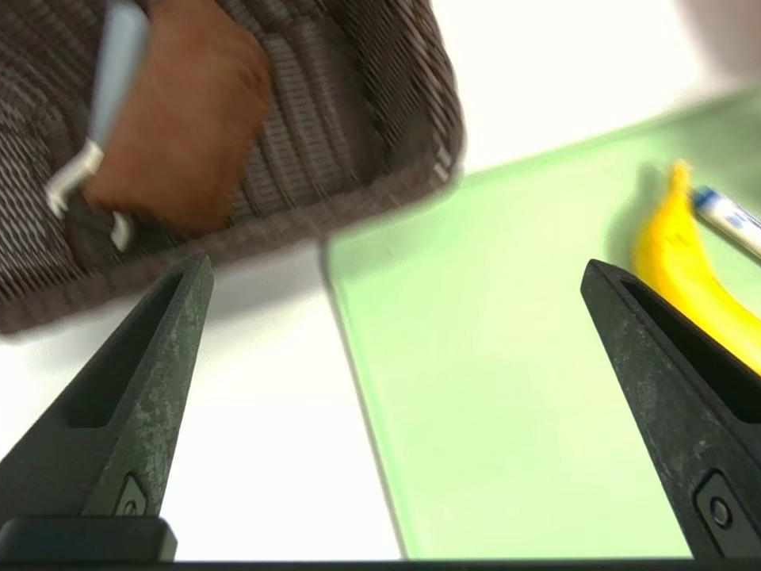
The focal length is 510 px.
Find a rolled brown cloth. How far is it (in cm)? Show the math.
Pixel: (183, 118)
Endpoints: (129, 93), (255, 139)
Span in pixels = √((255 - 129)² + (139 - 93)²) = 134 px
Physical span ≈ 7.5 cm
Distance = focal length × physical span / span in pixels = 510 × 7.5 / 134 = 28.5 cm
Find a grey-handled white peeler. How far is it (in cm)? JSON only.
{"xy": [103, 118], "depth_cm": 31.1}
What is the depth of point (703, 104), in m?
0.318
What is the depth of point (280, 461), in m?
0.331
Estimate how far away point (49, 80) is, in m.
0.349
